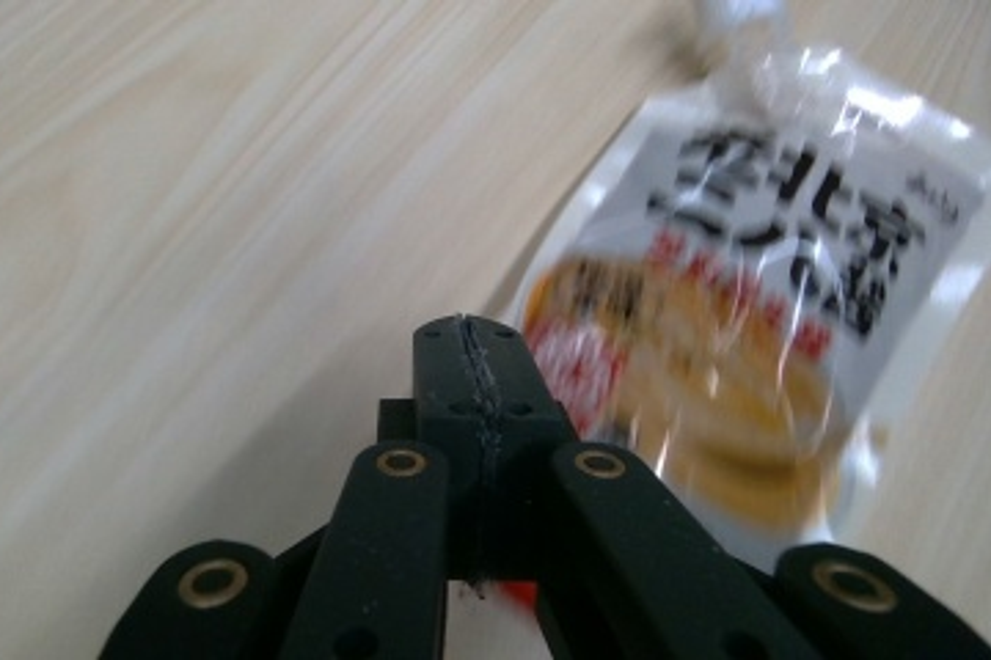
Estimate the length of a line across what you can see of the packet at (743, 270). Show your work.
Physical span ≈ 9.6 cm
Edges: (591, 171), (918, 384)
Span in pixels = √((918 - 591)² + (384 - 171)²) = 390 px
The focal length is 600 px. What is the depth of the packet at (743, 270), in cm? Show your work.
Depth = focal length · physical span / span in pixels = 600 · 9.6 / 390 = 14.8 cm
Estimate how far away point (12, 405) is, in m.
0.135
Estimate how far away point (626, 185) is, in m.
0.158
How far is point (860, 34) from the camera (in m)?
0.176
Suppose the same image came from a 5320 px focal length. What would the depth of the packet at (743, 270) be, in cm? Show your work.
Depth = focal length · physical span / span in pixels = 5320 · 9.6 / 390 = 131.0 cm
